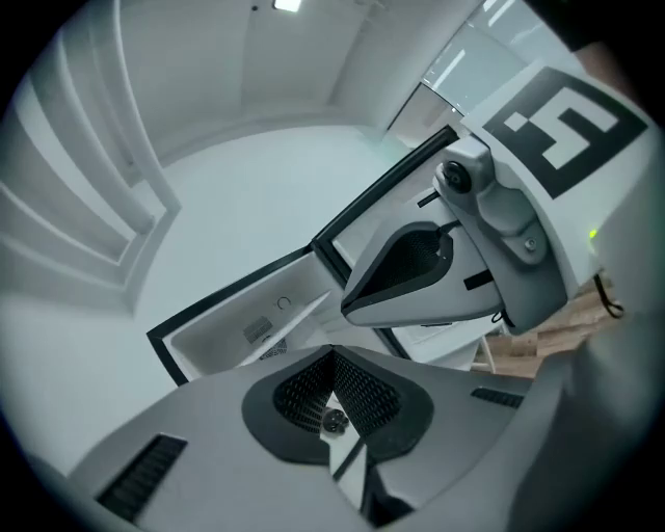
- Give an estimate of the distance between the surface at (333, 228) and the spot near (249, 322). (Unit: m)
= 0.375
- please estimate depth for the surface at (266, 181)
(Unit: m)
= 0.995
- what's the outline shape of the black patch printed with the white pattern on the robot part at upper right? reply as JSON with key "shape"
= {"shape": "square"}
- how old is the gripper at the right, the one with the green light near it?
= Can't tell its age from a photo.
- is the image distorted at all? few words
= yes, strong fisheye distortion
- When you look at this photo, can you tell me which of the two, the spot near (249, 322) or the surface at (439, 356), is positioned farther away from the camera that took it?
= spot near (249, 322)
